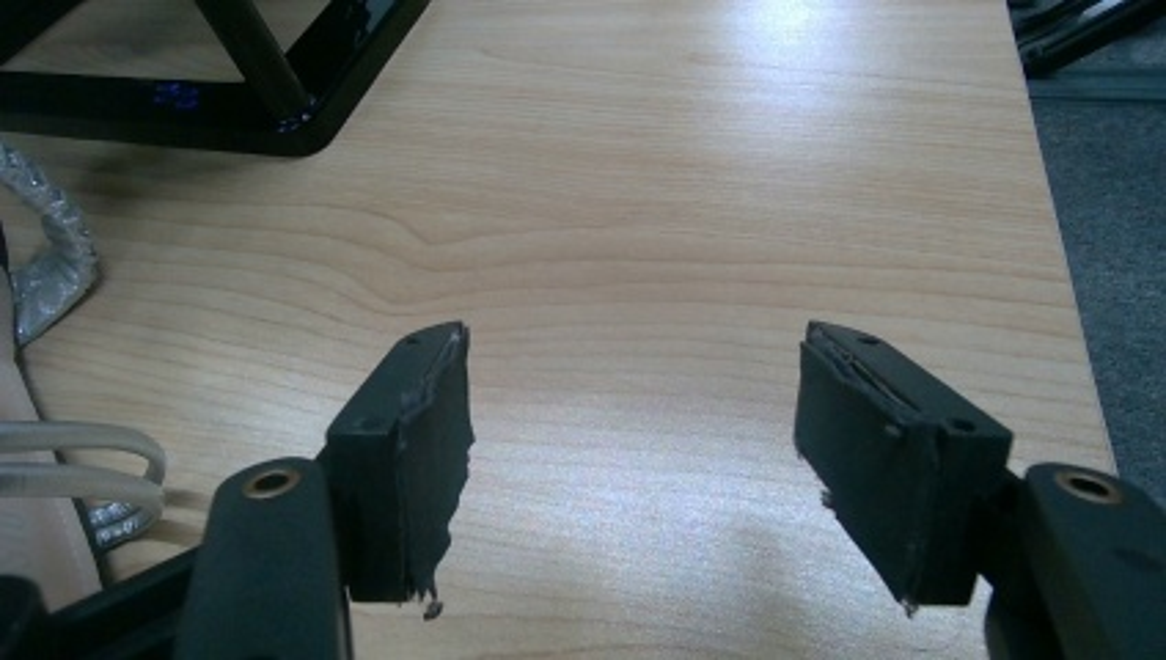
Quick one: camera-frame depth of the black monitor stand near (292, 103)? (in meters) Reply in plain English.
0.230 m or so.
